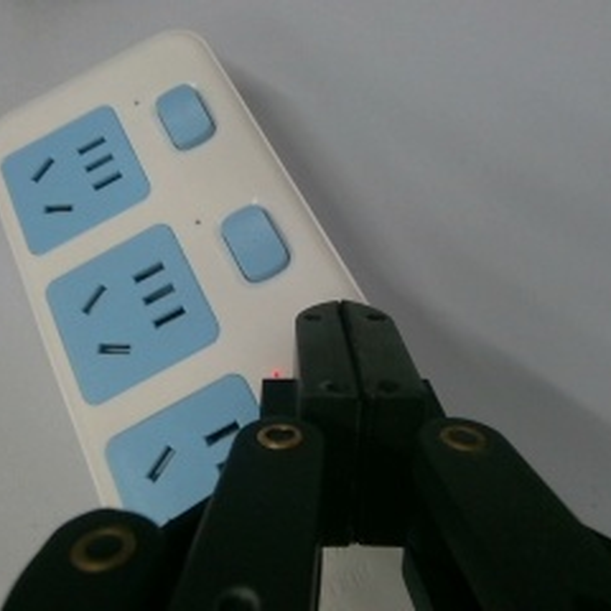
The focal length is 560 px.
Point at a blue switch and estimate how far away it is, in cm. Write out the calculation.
Position in the image: (182, 110)
Opposite edges: (164, 127), (205, 106)
Apparent size = sqrt((205 - 164)^2 + (127 - 106)^2) = 46 px
Actual size ≈ 1.2 cm
Distance = focal length * actual size / apparent size = 560 * 1.2 / 46 = 14.6 cm
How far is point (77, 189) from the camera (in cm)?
14.0
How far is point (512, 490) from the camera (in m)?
0.061
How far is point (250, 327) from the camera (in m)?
0.120
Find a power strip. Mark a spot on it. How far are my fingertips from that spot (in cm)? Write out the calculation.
Where the fingertips would meet: pixel (325, 337), depth ≈ 11.2 cm
Power strip: pixel (176, 255), depth ≈ 12.9 cm
Forward = object depth - fingertip depth = 12.9 - 11.2 = 1.7 cm
Right of the fingertips ≈ -3.3 cm
Down from the fingertips ≈ -1.8 cm
Straight-line distance = sqrt(forward^2 + right^2 + down^2) = sqrt(1.7^2 + (-3.3)^2 + (-1.8)^2) = 4.1 cm
